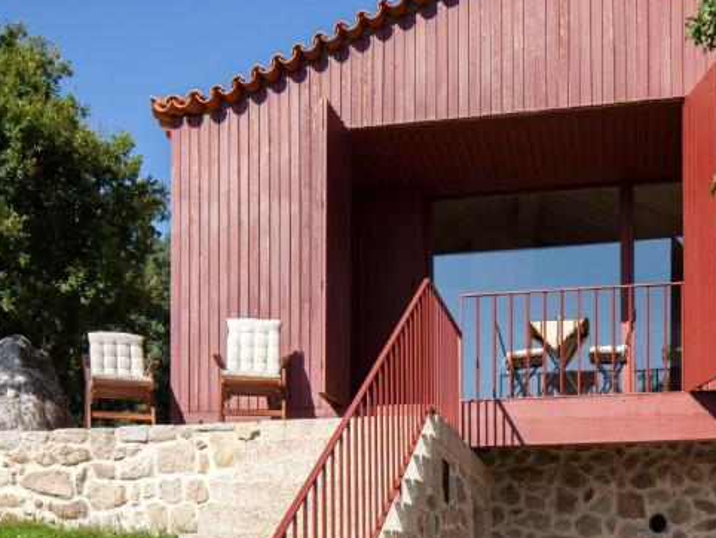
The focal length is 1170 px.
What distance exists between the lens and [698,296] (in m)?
8.48

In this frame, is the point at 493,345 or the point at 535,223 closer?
the point at 493,345

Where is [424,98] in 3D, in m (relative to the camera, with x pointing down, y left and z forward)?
(-1.45, -0.57, 10.09)

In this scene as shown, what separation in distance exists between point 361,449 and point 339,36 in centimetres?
524

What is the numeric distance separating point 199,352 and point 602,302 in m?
3.52

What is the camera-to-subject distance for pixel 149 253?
20.2m

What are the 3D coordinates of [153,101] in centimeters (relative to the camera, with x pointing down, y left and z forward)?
(-147, 180, 1065)

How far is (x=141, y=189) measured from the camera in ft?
64.6

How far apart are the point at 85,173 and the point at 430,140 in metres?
9.89

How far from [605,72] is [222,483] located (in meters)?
4.54

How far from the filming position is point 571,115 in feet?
32.2

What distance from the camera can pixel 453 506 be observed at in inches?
306

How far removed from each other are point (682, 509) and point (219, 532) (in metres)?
4.09

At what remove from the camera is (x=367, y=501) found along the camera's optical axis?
6.03 m

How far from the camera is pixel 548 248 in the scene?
11.4 m

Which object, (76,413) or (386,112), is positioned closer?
(386,112)

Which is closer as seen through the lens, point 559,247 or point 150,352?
point 559,247

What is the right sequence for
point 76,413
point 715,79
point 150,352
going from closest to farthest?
point 715,79 → point 76,413 → point 150,352

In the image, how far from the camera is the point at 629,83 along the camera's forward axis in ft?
31.3

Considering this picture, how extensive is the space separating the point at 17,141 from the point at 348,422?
13619 millimetres

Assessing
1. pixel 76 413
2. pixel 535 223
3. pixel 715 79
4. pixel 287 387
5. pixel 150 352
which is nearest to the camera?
pixel 715 79

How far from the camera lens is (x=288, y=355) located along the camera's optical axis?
983 cm

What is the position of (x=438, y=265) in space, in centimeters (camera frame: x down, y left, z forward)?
(-3, -81, 1158)
